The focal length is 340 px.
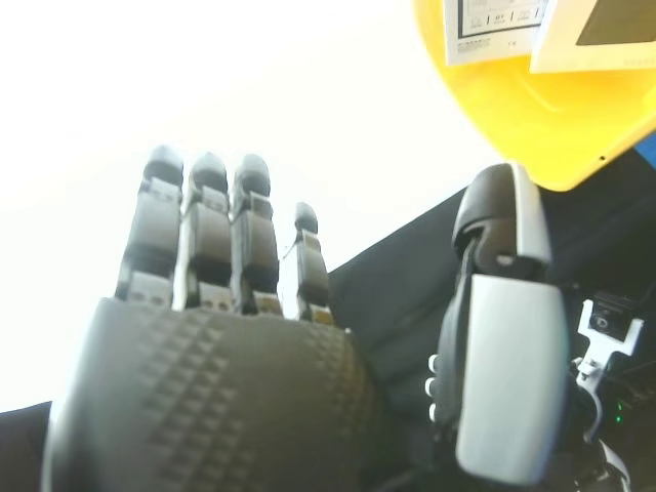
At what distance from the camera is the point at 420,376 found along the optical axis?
2.441 ft
